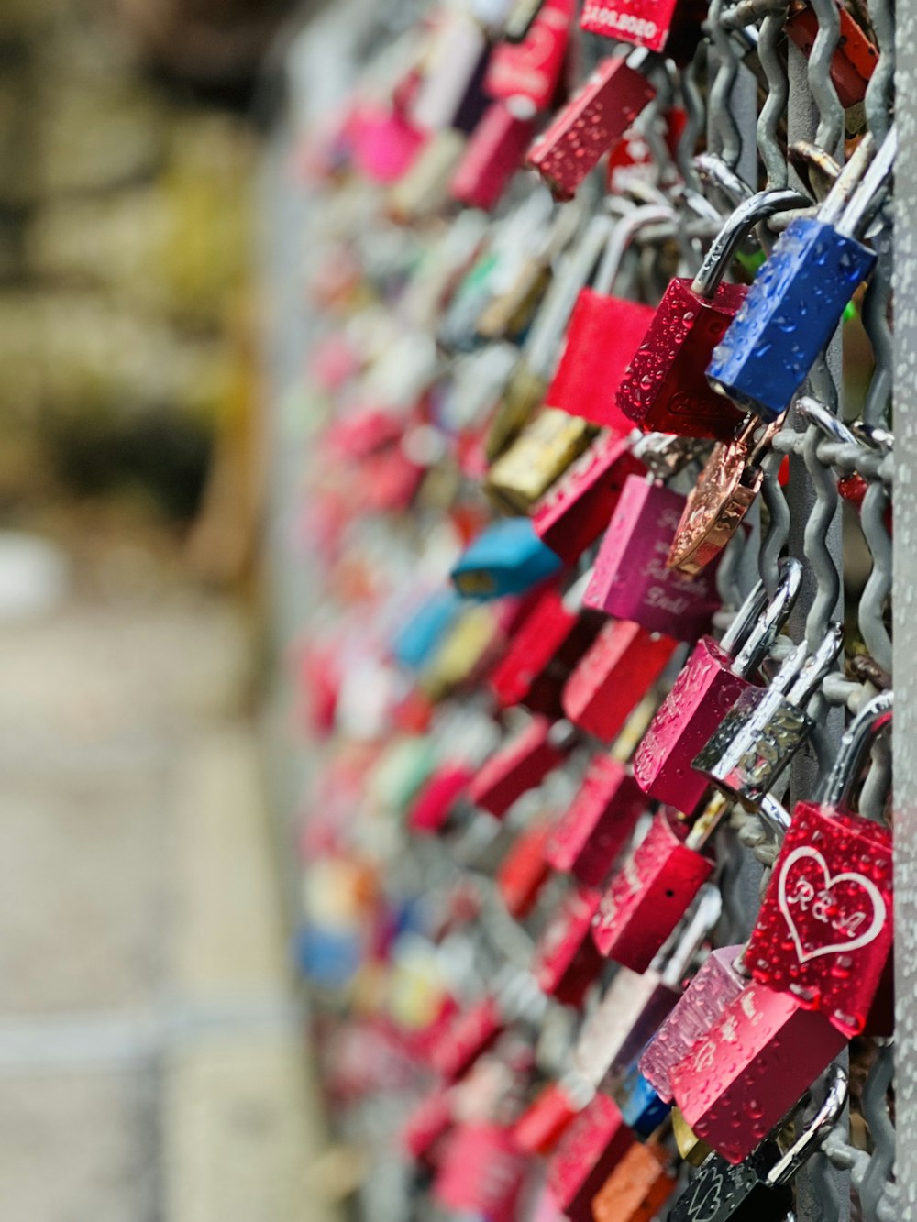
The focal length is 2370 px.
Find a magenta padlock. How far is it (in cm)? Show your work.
Location: (710, 693)
Endpoints: (648, 793), (792, 561)
Span in pixels = sqrt((792 - 648)^2 + (793 - 561)^2) = 273 px
Actual span ≈ 5.9 cm
Distance = focal length * actual span / span in pixels = 2370 * 5.9 / 273 = 51.2 cm
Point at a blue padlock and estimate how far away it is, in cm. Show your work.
Location: (802, 291)
Endpoints: (739, 403), (893, 127)
Span in pixels = sqrt((893 - 739)^2 + (403 - 127)^2) = 316 px
Actual span ≈ 6.2 cm
Distance = focal length * actual span / span in pixels = 2370 * 6.2 / 316 = 46.5 cm
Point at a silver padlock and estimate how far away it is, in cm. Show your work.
Location: (767, 725)
Endpoints: (721, 788), (840, 627)
Span in pixels = sqrt((840 - 721)^2 + (788 - 627)^2) = 200 px
Actual span ≈ 4.1 cm
Distance = focal length * actual span / span in pixels = 2370 * 4.1 / 200 = 48.6 cm
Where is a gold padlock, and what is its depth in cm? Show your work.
Location: (537, 459)
Endpoints: (494, 502), (580, 417)
Span in pixels = sqrt((580 - 494)^2 + (502 - 417)^2) = 121 px
Actual span ≈ 3.3 cm
Distance = focal length * actual span / span in pixels = 2370 * 3.3 / 121 = 64.6 cm
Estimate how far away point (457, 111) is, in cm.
80.8
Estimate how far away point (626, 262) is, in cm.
63.8
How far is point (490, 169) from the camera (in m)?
0.766
